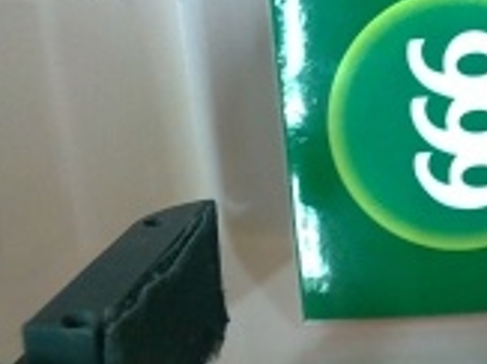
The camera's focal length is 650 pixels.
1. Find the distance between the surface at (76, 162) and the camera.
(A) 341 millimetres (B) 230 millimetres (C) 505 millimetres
B
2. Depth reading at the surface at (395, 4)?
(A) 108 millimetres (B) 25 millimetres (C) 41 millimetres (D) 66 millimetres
A
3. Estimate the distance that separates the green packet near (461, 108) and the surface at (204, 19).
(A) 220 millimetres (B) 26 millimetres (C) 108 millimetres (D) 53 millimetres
C
